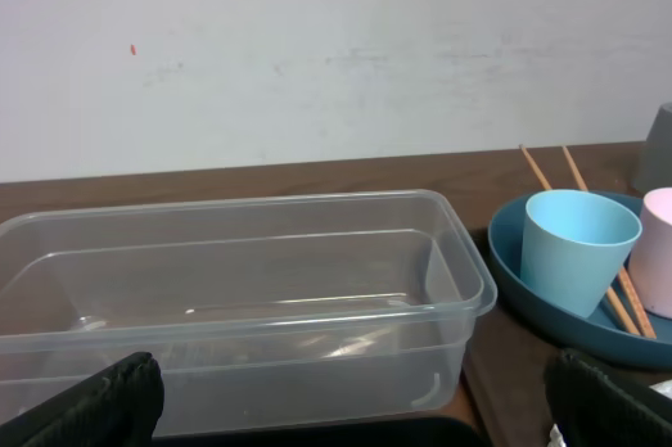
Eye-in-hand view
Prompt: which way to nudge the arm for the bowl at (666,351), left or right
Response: right

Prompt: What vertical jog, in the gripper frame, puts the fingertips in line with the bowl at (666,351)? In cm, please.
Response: down by 10.9

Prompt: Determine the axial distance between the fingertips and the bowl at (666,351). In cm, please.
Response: 12.4

